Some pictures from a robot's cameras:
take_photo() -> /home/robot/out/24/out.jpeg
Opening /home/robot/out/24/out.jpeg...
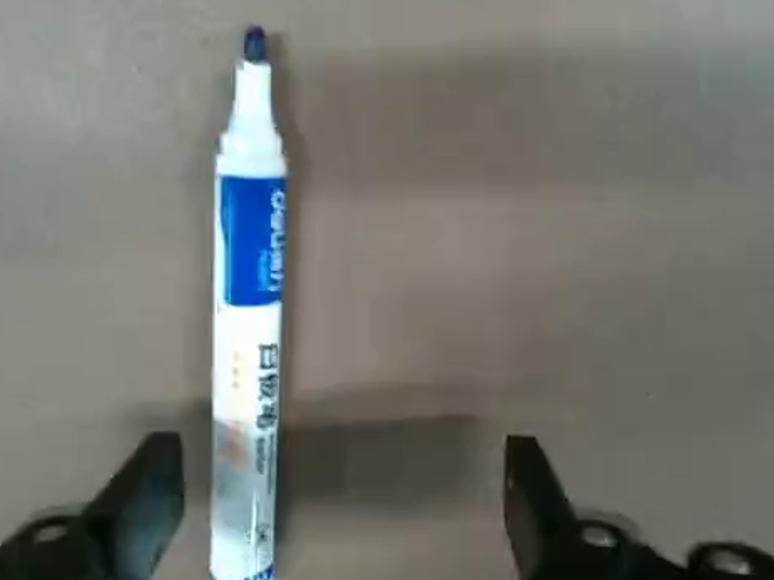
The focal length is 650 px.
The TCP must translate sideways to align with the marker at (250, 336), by 0.021 m to the left.
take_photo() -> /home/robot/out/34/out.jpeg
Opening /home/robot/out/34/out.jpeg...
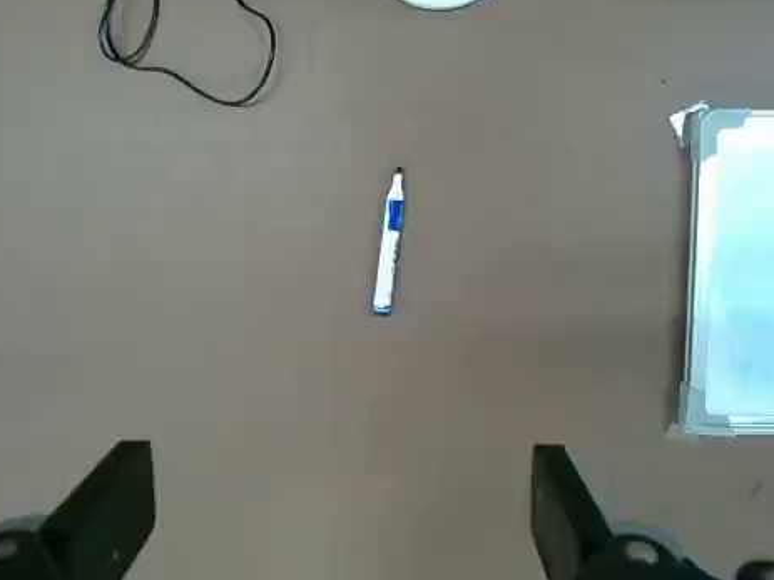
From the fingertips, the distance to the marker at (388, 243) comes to 0.441 m.
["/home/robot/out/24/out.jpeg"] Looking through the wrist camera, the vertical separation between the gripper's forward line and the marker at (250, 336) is 0.031 m up.
